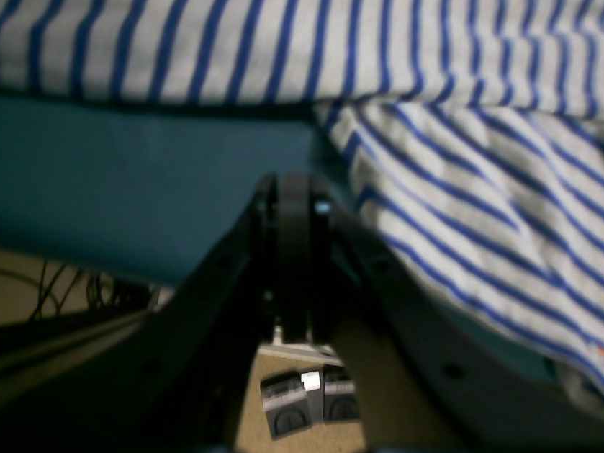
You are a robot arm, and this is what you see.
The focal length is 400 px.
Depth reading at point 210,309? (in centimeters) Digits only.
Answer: 7
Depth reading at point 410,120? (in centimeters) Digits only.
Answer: 22
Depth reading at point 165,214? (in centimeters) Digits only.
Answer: 20
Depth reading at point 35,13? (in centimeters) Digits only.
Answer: 19
